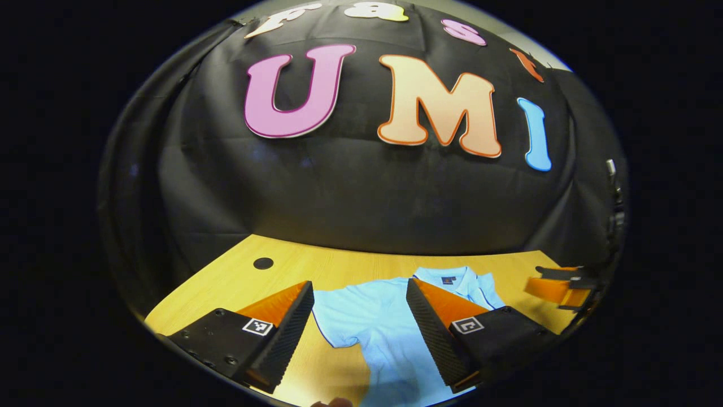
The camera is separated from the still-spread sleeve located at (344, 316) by 253 mm.
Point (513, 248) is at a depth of 436 mm.
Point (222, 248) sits 484 mm from the camera.
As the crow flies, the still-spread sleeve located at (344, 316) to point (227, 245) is 509 mm.
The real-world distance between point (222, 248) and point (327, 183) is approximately 477 mm.
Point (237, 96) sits 342 mm from the camera.
